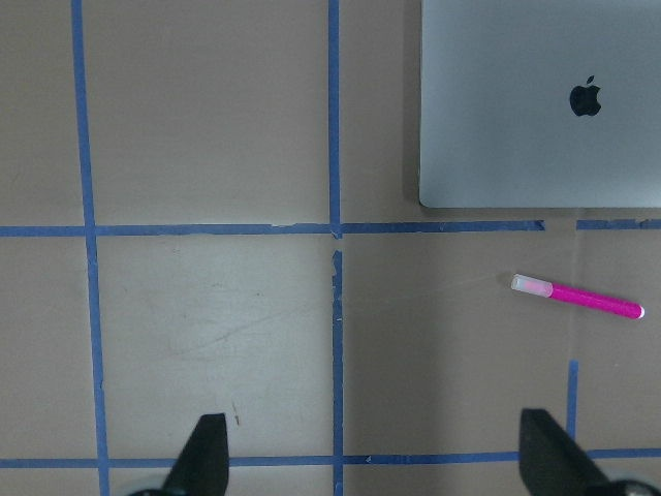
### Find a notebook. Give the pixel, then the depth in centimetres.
(x=537, y=103), 45.2cm

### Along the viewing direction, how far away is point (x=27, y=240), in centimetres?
46.6cm

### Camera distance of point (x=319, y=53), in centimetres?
45.1cm

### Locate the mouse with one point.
Not in frame

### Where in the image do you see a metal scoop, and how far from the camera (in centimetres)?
Can't see any metal scoop

